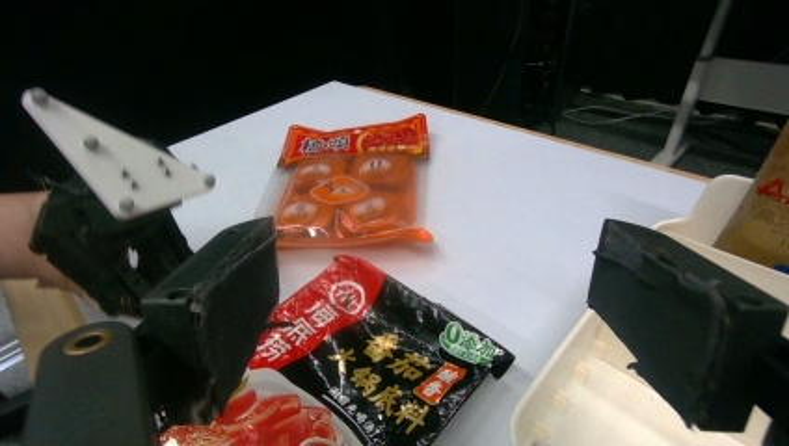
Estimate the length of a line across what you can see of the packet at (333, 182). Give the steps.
Real size ≈ 14.3 cm
Edges: (285, 186), (415, 178)
Apparent size = sqrt((415 - 285)^2 + (186 - 178)^2) = 130 px
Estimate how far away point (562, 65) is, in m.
1.551
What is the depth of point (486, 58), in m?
1.530
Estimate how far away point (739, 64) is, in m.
1.320
